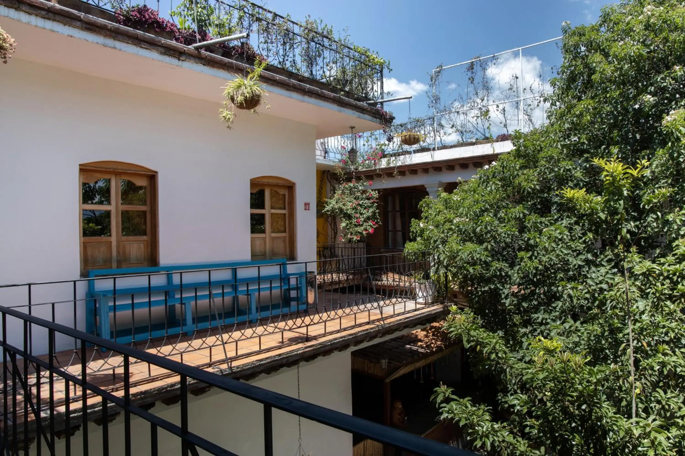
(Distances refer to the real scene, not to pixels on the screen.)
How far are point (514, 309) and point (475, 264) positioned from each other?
0.88 m

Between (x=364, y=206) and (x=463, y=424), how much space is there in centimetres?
574

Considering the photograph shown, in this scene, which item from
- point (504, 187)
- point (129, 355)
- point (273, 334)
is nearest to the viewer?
point (129, 355)

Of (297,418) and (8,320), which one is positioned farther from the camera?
(297,418)

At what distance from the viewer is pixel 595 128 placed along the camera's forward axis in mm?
6730

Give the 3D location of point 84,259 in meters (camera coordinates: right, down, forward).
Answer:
(-3.45, 0.42, 5.85)

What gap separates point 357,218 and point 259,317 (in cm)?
568

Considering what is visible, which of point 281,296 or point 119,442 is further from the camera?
point 281,296

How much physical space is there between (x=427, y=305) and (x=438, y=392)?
7.20ft

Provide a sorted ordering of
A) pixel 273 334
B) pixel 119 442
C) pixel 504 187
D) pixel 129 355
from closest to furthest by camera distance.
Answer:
1. pixel 129 355
2. pixel 119 442
3. pixel 273 334
4. pixel 504 187

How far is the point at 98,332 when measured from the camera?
217 inches

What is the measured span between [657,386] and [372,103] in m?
6.42

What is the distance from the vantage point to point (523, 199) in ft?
23.7

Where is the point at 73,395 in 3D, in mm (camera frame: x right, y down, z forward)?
(-2374, 1476, 3861)

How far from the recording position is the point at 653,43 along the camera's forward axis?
6.02 meters

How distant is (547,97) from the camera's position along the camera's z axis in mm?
7922

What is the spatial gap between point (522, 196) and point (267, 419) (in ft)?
22.4

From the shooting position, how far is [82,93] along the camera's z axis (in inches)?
222

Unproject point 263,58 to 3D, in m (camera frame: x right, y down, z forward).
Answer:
(-1.22, -2.61, 6.74)

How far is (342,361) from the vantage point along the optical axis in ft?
25.8

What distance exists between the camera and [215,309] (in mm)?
4551

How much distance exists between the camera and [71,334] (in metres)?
1.88

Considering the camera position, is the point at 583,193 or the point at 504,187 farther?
the point at 504,187
